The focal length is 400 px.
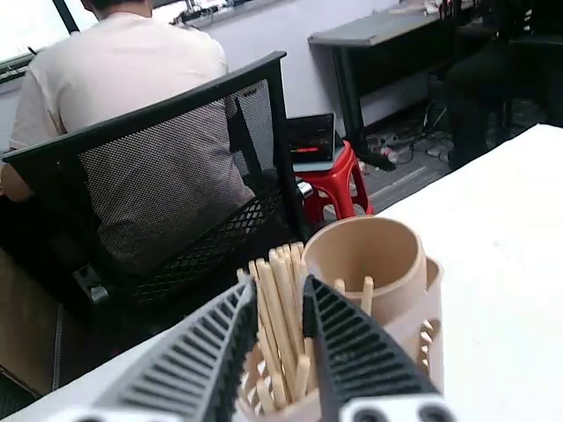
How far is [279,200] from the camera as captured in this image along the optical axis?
0.840 m

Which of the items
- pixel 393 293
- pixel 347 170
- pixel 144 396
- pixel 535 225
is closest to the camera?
pixel 144 396

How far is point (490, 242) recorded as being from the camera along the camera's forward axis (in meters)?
0.452

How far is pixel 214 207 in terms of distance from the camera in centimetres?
77.9

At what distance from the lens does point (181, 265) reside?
785 mm

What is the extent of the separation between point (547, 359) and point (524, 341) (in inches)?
0.89

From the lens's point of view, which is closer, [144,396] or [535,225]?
[144,396]

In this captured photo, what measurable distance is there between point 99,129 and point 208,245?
0.303 m

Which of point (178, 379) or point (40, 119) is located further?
point (40, 119)

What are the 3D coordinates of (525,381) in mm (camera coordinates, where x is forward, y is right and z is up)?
(318, 201, -139)

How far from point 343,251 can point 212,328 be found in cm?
19.3

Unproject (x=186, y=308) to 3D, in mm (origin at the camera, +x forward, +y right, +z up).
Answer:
(817, -177, -208)

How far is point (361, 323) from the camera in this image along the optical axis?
99mm

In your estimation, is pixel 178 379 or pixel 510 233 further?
pixel 510 233

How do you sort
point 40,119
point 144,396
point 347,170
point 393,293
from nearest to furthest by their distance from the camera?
point 144,396, point 393,293, point 40,119, point 347,170

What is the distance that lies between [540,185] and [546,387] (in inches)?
11.30

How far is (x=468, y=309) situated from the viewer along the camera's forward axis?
38.8 centimetres

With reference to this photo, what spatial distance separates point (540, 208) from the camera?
0.475 metres

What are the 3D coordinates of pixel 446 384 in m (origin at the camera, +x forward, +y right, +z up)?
(0.335, 0.144, -0.149)

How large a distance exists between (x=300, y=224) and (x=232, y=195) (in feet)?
0.539

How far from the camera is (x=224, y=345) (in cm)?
9.5

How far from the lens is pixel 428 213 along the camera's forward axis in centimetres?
51.9

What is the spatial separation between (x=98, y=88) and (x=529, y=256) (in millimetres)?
699
